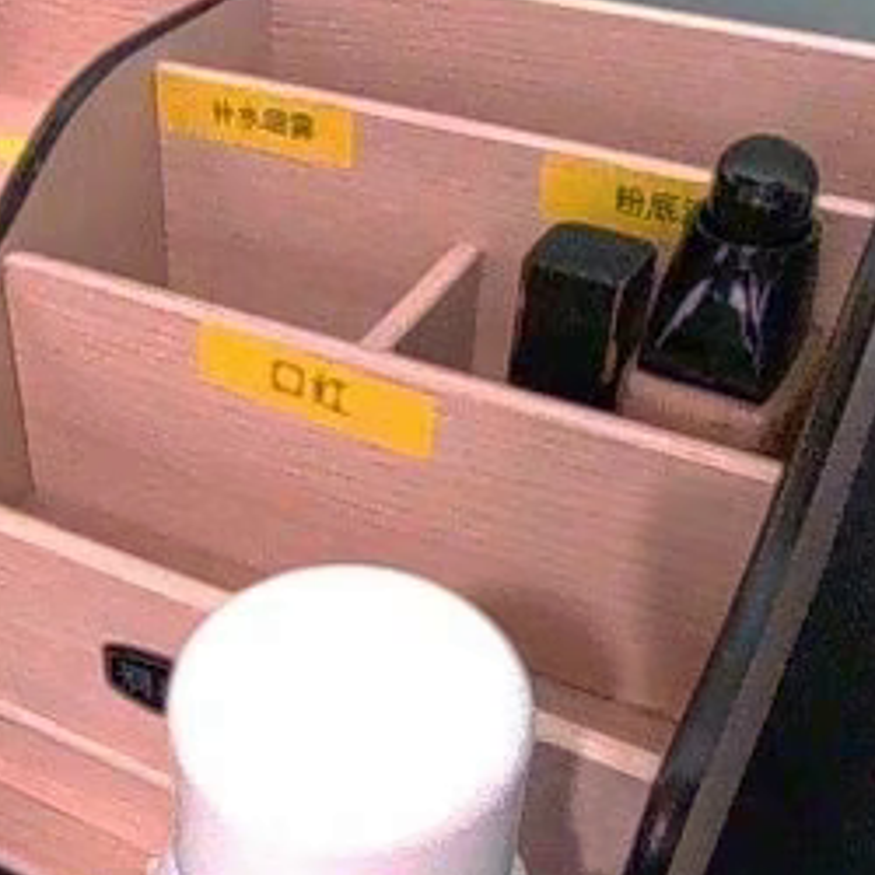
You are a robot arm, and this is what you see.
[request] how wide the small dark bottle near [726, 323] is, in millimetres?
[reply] From the image, the width of the small dark bottle near [726, 323] is estimated at 22 millimetres.
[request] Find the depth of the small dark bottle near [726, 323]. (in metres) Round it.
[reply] The z-distance from the camera to the small dark bottle near [726, 323] is 0.23 metres.
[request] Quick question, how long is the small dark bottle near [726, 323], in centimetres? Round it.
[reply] Tip to tip, the small dark bottle near [726, 323] measures about 4 centimetres.
